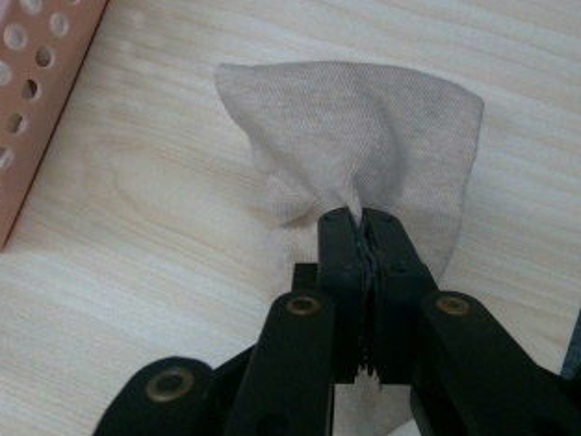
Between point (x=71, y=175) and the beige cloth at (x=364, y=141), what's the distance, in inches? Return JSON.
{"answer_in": 5.6}

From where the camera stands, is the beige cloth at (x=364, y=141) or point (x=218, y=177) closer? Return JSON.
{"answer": "beige cloth at (x=364, y=141)"}

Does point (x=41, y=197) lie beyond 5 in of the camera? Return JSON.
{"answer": true}

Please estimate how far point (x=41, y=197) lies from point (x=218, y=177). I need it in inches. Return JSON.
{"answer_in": 3.3}

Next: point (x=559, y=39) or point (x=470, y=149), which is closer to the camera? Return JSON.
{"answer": "point (x=470, y=149)"}

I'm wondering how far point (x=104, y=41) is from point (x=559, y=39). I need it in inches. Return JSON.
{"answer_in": 8.1}

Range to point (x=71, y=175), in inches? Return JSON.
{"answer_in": 7.6}

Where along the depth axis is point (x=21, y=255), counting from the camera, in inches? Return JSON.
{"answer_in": 7.5}

